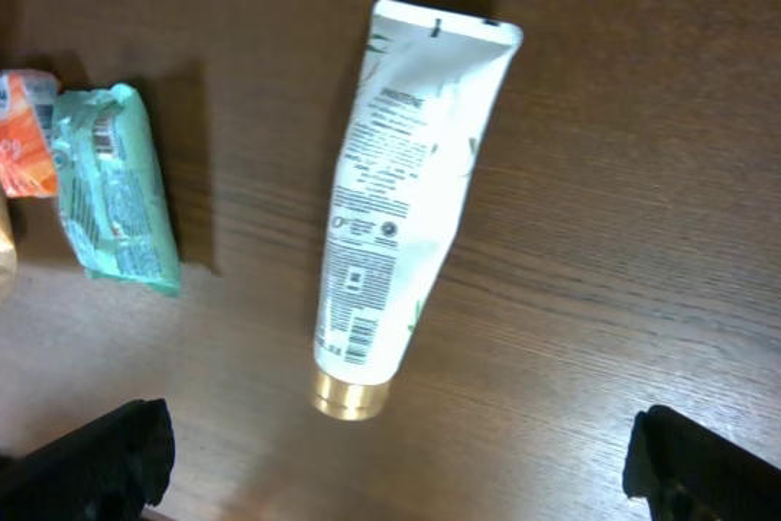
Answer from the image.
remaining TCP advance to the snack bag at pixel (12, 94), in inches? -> 8.9in
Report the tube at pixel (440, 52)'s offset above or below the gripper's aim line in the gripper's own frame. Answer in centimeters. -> 6.8cm up
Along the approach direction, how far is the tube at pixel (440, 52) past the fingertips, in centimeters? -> 15.3cm
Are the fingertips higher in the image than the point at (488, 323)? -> no
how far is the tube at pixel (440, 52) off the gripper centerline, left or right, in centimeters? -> 2.0cm to the right
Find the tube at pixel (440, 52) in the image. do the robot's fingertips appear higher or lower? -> lower
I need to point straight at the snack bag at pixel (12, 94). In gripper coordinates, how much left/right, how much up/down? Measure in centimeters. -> 23.3cm to the left and 4.5cm up
